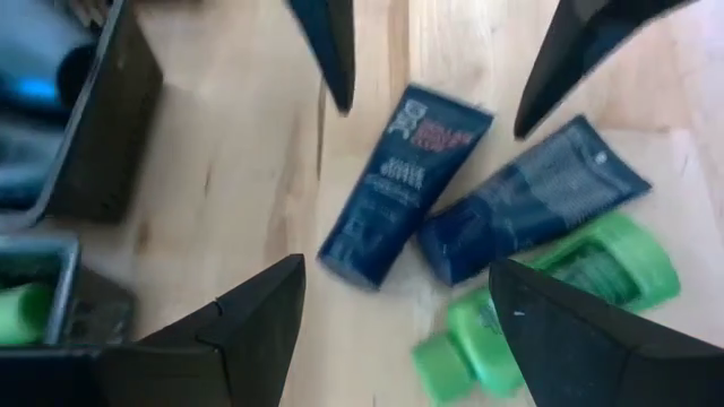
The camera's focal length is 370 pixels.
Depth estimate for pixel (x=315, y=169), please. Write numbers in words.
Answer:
Seven inches.
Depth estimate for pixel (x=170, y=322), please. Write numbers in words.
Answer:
Six inches.
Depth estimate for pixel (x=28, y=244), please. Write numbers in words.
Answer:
Five inches.
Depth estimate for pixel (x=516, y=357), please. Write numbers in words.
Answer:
Four inches.
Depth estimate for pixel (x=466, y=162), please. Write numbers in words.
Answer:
Seven inches.
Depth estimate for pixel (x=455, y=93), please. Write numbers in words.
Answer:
Seven inches.
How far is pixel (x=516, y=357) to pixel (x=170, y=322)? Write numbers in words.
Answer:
Six inches.
